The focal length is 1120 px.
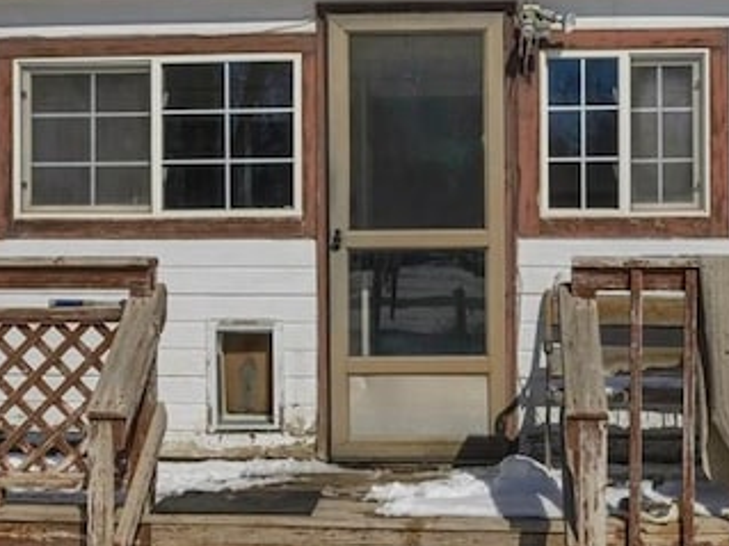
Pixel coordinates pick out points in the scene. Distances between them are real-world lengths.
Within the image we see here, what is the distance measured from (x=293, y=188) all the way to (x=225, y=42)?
84cm

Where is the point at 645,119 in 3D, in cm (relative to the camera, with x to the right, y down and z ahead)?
(143, -78, 568)

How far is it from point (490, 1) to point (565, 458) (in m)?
2.56

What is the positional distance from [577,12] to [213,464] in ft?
9.64

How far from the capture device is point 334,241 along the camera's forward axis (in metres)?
5.69

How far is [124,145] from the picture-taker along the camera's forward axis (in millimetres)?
5895

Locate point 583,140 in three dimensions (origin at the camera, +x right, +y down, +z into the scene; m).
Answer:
(1.12, -0.67, 5.69)

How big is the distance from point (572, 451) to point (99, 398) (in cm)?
168

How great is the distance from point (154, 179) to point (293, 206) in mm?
753

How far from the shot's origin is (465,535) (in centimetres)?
424

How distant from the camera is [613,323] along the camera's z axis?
538 cm

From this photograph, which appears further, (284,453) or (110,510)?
(284,453)

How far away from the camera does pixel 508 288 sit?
5642 millimetres

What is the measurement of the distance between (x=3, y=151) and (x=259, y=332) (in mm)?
1647

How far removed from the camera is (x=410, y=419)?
567 cm

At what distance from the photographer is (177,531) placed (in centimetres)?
440

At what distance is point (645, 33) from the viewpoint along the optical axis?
5.63 m

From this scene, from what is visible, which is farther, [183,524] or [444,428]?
[444,428]

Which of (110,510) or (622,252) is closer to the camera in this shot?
(110,510)

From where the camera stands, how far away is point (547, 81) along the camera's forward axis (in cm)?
568

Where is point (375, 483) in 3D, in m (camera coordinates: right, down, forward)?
(0.05, 0.96, 5.12)
